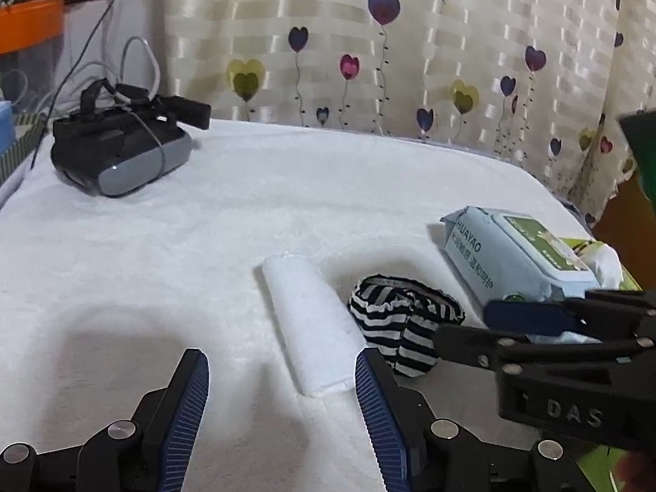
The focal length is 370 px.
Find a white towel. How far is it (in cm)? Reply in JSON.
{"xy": [322, 340], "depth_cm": 21.1}
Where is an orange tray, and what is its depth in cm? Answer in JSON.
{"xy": [44, 21], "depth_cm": 42.7}
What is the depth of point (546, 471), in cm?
5.4
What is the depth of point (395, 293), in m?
0.223
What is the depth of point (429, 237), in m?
0.339
